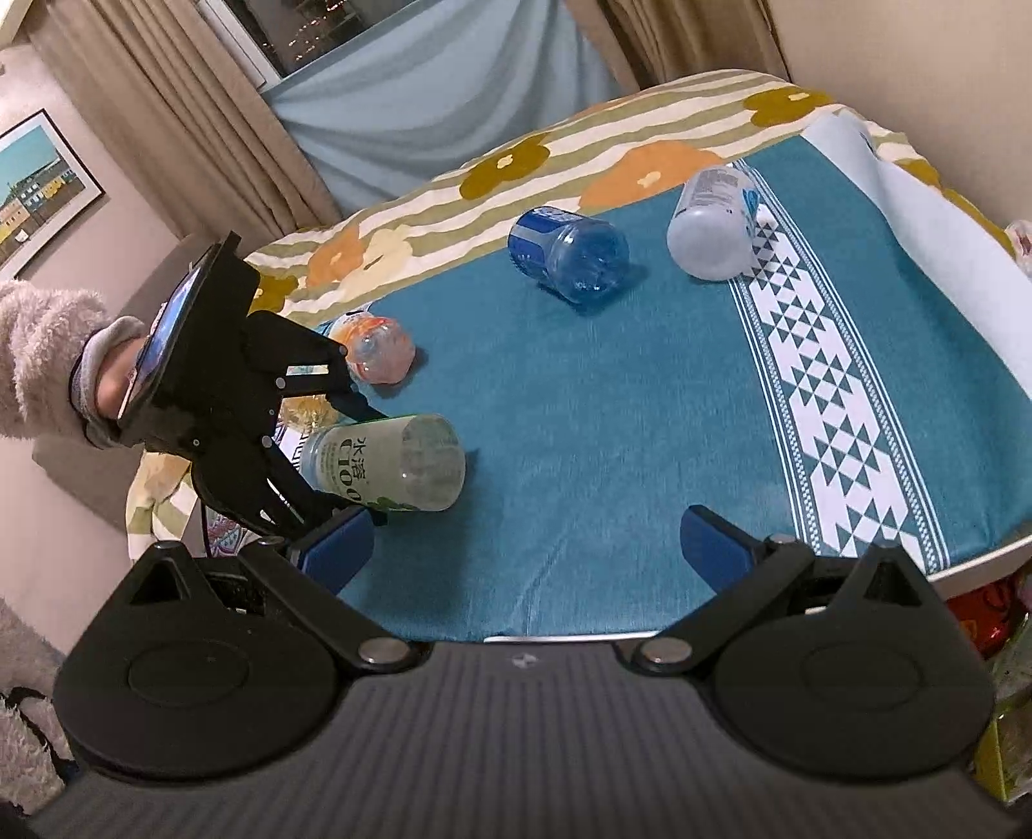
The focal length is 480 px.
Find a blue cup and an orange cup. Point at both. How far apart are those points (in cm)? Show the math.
Blue cup: at (568, 255), depth ≈ 33.6 cm
Orange cup: at (378, 346), depth ≈ 40.2 cm
Difference in the image plane ≈ 16.8 cm
Depth difference = 40.2 - 33.6 = 6.6 cm
Distance = √(difference in the image plane² + depth difference²) = √(16.8² + 6.6²) = 18.0 cm
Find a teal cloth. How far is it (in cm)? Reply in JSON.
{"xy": [613, 420], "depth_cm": 29.4}
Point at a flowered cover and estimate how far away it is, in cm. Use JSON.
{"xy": [516, 168], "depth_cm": 109.6}
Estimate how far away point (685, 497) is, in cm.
23.8
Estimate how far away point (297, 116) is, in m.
1.429
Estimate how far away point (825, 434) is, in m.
0.216
